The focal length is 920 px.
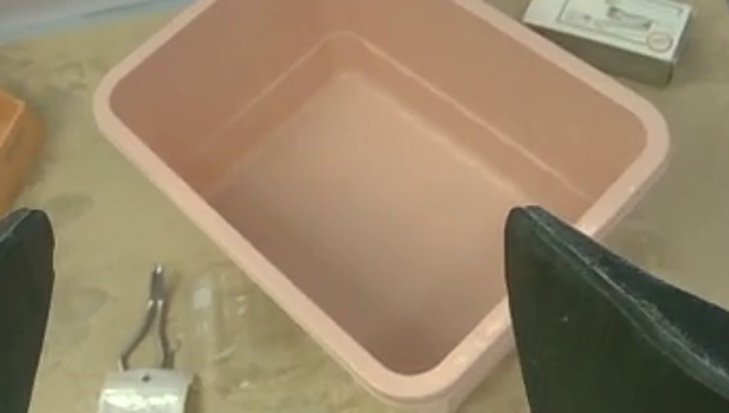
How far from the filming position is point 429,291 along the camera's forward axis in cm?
61.8

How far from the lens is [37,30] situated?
2.614 ft

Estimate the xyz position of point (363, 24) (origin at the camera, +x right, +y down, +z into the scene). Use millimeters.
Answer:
(-2, -133, 665)

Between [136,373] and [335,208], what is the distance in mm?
177

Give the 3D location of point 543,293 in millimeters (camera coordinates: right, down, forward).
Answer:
(24, 12, 131)

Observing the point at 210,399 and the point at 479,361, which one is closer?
the point at 479,361

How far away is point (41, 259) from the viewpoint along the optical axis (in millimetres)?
140

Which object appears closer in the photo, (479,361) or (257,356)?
(479,361)

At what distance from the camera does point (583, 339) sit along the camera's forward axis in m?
0.114

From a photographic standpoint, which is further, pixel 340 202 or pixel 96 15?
pixel 96 15

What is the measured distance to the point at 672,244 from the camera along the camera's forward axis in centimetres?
62.4

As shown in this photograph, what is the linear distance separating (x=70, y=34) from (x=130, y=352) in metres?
0.309

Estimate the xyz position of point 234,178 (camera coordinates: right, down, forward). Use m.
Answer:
(-0.098, -0.021, 0.682)

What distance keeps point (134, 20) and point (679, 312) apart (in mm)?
739

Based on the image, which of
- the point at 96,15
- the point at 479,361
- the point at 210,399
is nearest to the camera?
the point at 479,361

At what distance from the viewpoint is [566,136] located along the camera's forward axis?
0.566 meters

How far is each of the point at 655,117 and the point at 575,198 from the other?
11.0 centimetres

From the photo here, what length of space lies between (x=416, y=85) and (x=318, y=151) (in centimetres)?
8.7

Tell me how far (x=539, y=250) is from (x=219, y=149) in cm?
55.0

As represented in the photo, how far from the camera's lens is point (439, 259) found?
2.057 ft

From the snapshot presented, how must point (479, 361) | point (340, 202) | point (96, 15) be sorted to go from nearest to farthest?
point (479, 361) < point (340, 202) < point (96, 15)

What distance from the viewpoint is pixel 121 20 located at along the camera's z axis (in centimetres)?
78.3

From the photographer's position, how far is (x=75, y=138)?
0.726 m
